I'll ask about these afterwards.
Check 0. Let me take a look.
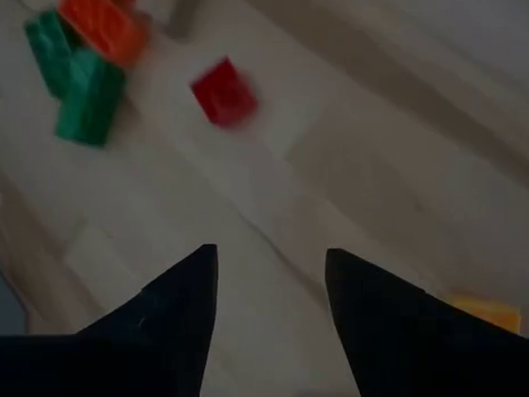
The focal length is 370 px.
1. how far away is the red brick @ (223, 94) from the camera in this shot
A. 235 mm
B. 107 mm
A. 235 mm
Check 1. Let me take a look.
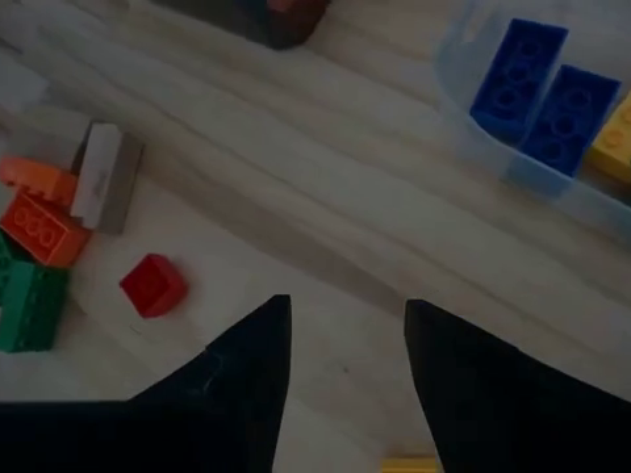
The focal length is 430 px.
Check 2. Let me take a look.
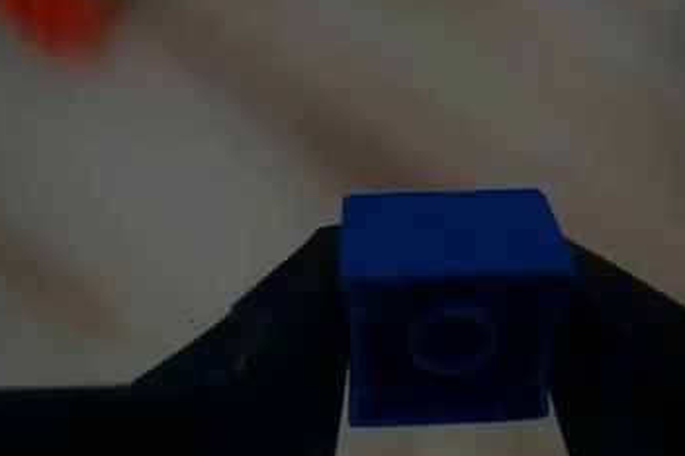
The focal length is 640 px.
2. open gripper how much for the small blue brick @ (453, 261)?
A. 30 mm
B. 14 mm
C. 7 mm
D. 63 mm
A. 30 mm
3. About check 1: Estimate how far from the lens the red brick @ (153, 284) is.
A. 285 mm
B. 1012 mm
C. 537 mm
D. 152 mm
A. 285 mm
